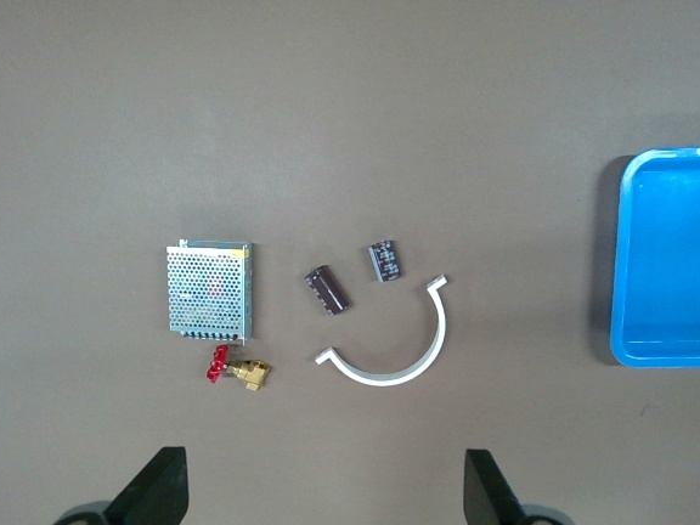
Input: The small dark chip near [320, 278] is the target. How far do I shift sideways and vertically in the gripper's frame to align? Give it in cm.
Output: Left by 3.5 cm, then up by 4.6 cm
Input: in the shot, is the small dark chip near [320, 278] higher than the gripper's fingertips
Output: Yes
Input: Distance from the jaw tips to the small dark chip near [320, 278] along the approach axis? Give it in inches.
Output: 17.4 in
